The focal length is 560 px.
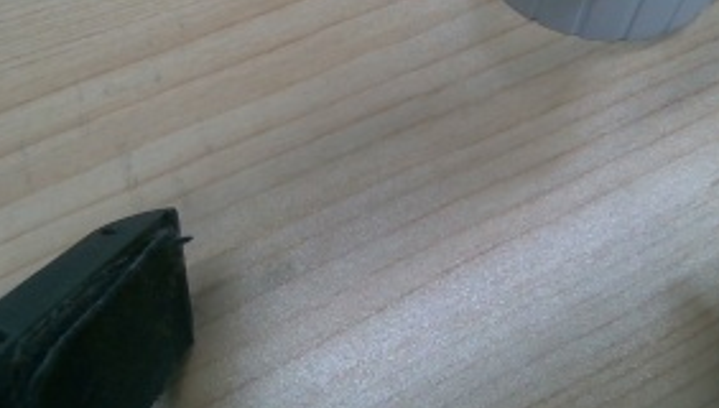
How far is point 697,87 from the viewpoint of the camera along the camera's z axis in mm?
111

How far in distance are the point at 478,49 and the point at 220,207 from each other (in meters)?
0.064

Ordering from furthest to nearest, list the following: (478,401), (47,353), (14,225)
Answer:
1. (14,225)
2. (478,401)
3. (47,353)

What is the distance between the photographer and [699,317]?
0.299 ft

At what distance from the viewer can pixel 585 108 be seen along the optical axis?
0.111 metres

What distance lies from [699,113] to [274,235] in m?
0.089

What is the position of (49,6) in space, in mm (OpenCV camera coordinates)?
(-72, -46, 133)

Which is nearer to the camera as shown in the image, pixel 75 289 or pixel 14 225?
pixel 75 289

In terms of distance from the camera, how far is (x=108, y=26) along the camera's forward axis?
0.423 ft

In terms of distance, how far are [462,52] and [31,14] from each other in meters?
0.100

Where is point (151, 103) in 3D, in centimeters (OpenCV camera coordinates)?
(-4.3, -2.1, 11.9)

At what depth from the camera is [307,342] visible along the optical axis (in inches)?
3.72

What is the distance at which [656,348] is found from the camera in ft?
0.293

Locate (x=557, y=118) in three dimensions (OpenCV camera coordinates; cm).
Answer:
(4.0, -1.7, 11.0)

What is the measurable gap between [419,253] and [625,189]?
42mm

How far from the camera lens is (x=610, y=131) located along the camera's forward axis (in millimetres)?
108

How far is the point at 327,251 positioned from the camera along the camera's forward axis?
0.333ft

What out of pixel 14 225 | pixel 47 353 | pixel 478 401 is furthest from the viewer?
pixel 14 225

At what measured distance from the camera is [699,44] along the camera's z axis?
0.381ft

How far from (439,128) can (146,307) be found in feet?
0.210

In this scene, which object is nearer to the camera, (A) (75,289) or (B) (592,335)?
(A) (75,289)

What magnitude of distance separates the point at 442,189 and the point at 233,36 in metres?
0.059
